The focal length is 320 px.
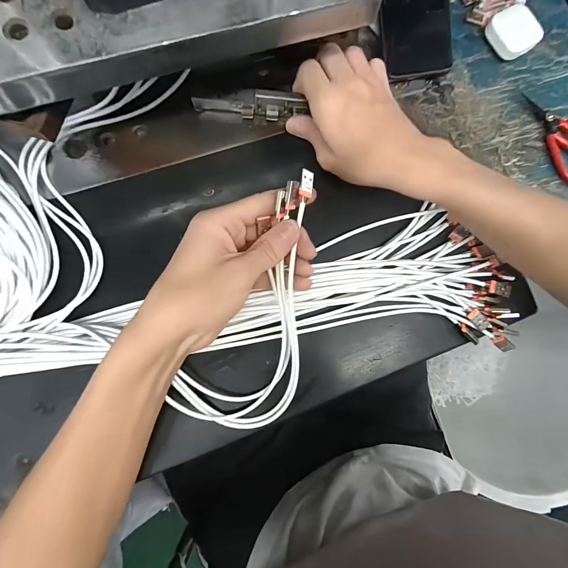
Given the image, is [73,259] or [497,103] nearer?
[73,259]

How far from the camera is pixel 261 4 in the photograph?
191 millimetres

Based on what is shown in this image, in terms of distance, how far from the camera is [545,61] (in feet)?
1.067

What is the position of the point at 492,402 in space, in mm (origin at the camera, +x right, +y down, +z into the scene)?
(628, 353, 930)

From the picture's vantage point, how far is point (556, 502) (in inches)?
23.38

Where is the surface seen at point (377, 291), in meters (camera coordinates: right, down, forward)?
(0.086, 0.006, 0.284)

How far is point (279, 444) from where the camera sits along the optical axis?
0.521 meters

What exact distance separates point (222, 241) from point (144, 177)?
0.462ft

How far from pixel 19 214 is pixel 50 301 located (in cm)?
7.5

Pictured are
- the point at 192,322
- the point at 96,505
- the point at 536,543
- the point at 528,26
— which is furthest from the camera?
the point at 528,26

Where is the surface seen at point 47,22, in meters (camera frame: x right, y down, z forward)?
(-0.137, -0.152, 0.185)

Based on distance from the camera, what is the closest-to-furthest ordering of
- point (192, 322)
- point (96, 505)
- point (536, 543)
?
point (192, 322) < point (96, 505) < point (536, 543)

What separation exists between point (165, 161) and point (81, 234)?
10.0 centimetres

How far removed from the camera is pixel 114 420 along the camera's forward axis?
217 millimetres

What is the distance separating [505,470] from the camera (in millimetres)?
871

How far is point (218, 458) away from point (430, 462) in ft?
1.037

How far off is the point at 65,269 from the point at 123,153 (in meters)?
0.120

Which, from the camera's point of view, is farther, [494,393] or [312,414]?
[494,393]

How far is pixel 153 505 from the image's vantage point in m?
0.907

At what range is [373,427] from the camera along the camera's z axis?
1.668ft

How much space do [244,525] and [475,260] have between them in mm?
484

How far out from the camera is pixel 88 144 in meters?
0.303

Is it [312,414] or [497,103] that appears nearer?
[497,103]
